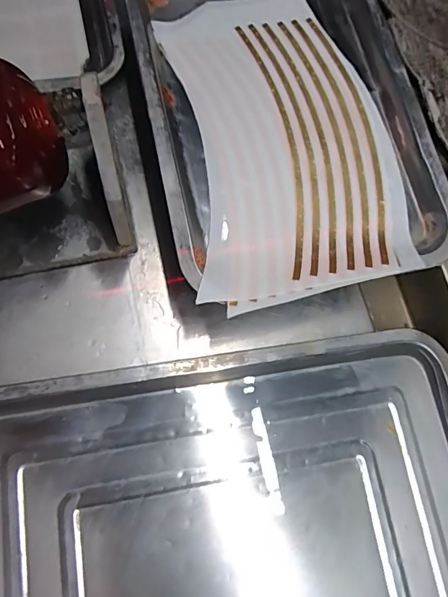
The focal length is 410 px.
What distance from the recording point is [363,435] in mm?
324

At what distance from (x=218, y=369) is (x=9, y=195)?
0.183 m

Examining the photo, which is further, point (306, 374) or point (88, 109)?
point (306, 374)

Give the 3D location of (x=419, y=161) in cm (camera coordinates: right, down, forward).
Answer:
(14.8, -10.4, 31.6)

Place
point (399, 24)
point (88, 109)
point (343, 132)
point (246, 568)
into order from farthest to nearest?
point (399, 24)
point (343, 132)
point (246, 568)
point (88, 109)

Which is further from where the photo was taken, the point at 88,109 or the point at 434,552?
the point at 434,552

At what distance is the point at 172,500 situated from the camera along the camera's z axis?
0.971ft

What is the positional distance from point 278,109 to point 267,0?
4.08 inches

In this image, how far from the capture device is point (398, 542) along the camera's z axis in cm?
30.6

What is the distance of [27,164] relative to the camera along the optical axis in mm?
231

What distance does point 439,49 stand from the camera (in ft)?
1.258

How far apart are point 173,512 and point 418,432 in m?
0.196

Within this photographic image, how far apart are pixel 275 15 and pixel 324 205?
0.570 feet

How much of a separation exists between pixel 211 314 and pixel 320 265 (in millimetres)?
98

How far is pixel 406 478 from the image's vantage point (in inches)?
12.54

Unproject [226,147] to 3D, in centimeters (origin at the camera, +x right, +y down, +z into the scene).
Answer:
(0.1, -11.6, 31.6)

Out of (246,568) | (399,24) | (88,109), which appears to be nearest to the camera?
(88,109)

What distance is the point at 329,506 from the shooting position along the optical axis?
0.309 meters

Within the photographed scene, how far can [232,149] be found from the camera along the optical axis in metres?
0.317

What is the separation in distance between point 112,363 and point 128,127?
20.8cm

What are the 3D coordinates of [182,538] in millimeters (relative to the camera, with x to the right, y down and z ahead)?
(-29, 166, 290)

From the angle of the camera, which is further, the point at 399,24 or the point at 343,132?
the point at 399,24

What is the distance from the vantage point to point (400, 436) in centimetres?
32.7
